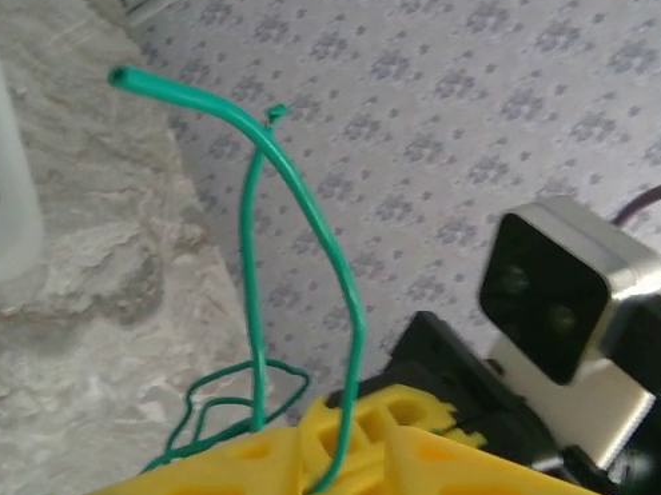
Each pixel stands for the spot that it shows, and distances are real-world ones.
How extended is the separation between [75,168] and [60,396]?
222 millimetres

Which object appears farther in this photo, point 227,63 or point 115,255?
point 227,63

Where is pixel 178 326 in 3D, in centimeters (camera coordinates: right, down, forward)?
(-16.3, 8.4, 56.0)

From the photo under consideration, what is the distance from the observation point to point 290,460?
7.6 cm

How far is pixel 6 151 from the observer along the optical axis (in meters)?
0.305

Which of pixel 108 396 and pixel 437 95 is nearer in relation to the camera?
pixel 108 396

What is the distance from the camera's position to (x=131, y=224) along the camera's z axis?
1.808ft

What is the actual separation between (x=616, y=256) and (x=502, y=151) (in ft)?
1.815

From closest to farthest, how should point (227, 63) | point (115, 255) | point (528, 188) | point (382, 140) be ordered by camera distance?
point (115, 255)
point (528, 188)
point (382, 140)
point (227, 63)

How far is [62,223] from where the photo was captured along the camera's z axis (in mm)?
464

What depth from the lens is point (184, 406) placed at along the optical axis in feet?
1.715

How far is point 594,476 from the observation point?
154mm

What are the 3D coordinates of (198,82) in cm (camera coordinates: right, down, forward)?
(-19.0, -23.8, 75.7)

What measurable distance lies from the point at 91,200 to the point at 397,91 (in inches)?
15.57

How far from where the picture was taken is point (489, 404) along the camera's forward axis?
6.61 inches

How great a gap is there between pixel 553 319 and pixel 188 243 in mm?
544

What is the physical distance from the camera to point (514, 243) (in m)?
0.152
